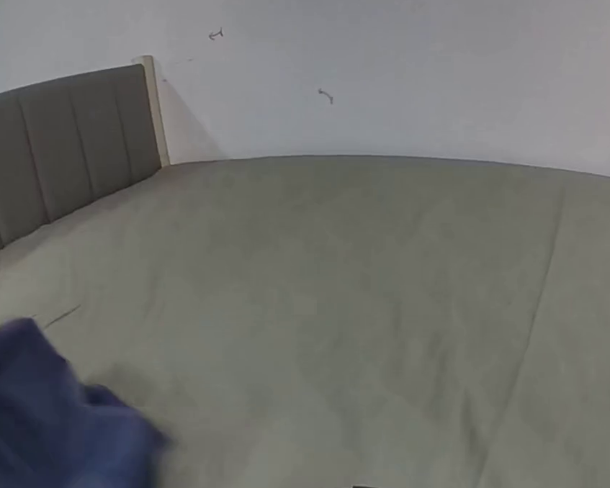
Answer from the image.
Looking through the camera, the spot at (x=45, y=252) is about 27 inches away.
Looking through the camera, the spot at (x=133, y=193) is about 40 inches away.
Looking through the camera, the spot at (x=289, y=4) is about 41 inches away.
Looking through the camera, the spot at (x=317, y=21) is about 40 inches away.
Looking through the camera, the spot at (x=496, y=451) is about 8 inches away.
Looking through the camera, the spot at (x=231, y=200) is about 31 inches away.
